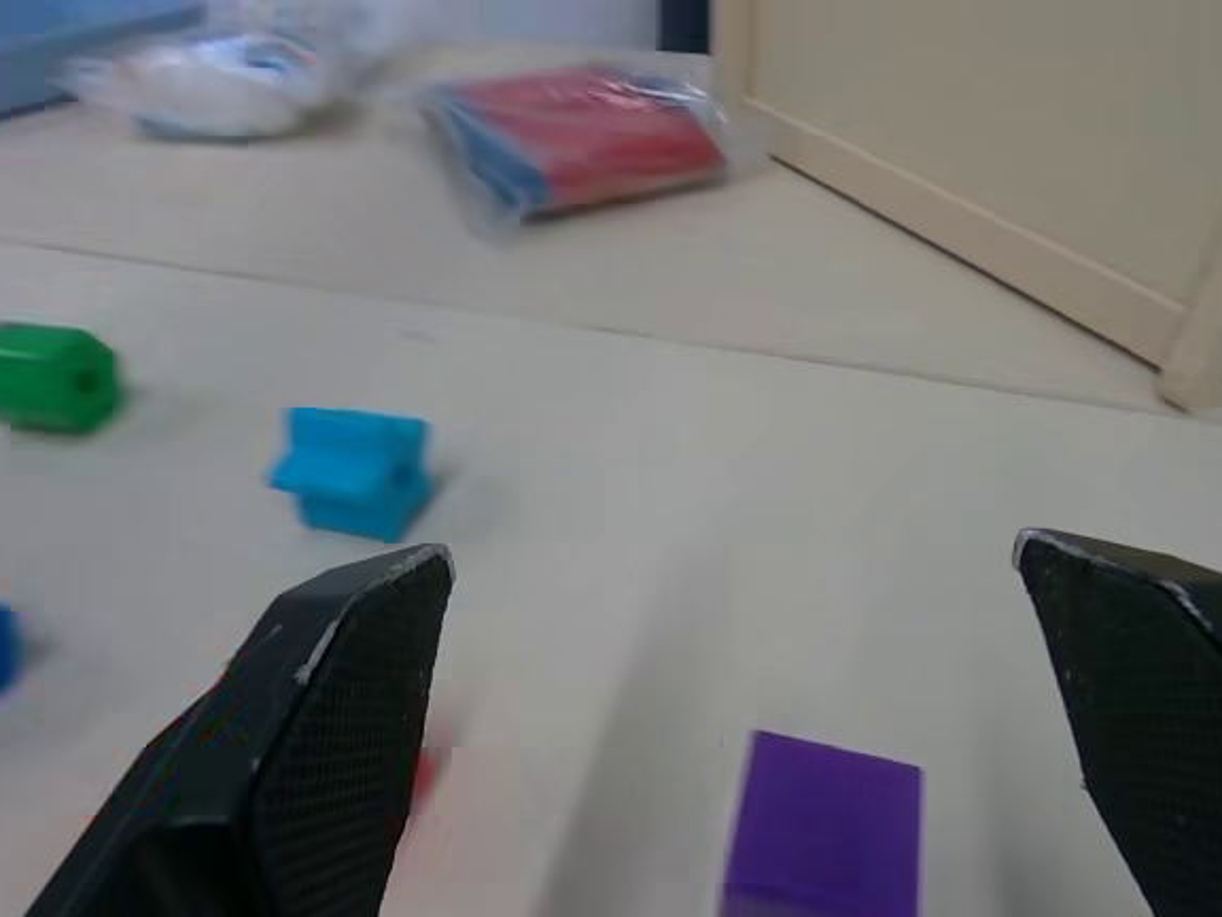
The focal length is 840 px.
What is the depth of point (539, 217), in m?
0.37
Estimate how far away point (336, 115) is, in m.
0.49
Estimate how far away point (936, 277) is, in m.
0.34
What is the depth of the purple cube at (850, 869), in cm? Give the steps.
Real span ≈ 2.6 cm
Edge pixels: (733, 846), (916, 883)
Span in pixels = √((916 - 733)² + (883 - 846)²) = 187 px
Distance from the camera = focal length · real span / span in pixels = 840 · 2.6 / 187 = 11.7 cm
